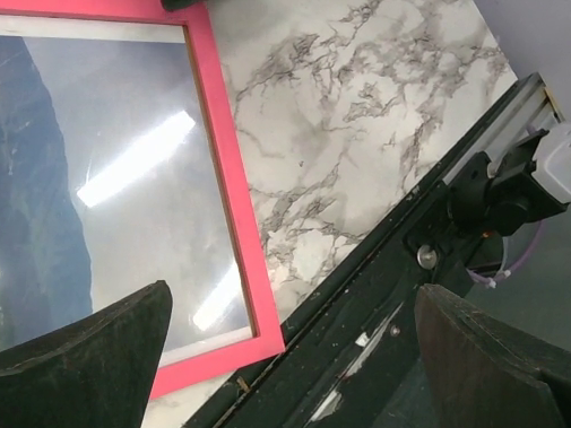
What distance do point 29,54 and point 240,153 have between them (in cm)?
18.5

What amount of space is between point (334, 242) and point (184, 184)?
0.16m

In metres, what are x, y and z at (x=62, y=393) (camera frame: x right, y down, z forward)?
(-0.042, 0.034, 0.084)

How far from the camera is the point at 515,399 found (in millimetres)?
74

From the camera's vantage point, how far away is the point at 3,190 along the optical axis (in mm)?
339

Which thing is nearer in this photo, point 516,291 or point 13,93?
point 13,93

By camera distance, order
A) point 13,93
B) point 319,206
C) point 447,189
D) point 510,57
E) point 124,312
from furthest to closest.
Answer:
point 510,57 → point 447,189 → point 319,206 → point 13,93 → point 124,312

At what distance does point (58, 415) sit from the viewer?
3.25 inches

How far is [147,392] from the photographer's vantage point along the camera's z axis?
0.419ft

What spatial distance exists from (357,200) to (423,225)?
95mm

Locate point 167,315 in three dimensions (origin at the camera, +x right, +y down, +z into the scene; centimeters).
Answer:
(-3.9, 3.4, 14.8)

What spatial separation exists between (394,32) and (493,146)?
0.21 metres

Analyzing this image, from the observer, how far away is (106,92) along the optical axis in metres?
0.39

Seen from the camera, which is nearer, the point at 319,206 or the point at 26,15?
the point at 26,15

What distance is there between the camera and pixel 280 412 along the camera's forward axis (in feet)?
1.34

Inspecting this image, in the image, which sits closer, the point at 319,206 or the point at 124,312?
the point at 124,312

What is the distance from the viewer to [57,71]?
373 millimetres

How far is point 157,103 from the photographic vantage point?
0.41 metres

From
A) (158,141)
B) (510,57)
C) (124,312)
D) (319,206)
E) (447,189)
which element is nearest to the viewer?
(124,312)

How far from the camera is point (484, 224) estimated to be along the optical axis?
0.50m

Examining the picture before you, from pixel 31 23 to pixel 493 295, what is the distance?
0.57m

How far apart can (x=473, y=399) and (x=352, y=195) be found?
1.314ft

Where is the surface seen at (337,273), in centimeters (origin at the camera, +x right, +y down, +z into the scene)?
(5.5, 6.4, 46.4)
